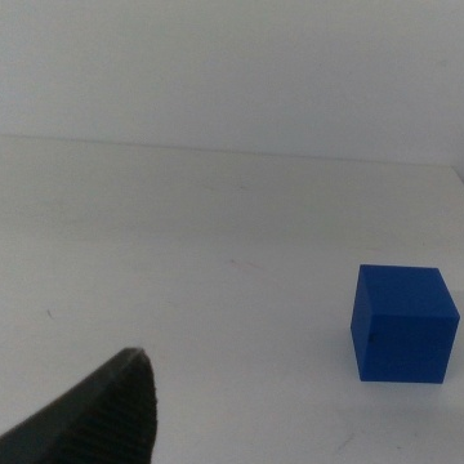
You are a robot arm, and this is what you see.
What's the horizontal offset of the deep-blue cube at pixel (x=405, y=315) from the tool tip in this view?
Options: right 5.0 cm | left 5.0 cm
right 5.0 cm
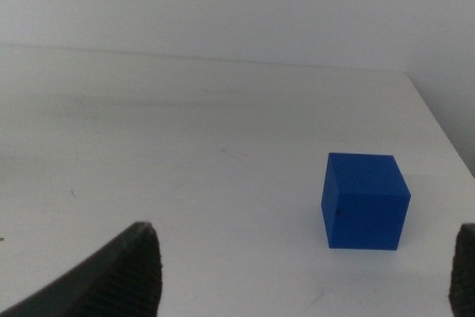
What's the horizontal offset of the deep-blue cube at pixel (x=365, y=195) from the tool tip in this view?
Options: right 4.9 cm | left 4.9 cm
right 4.9 cm
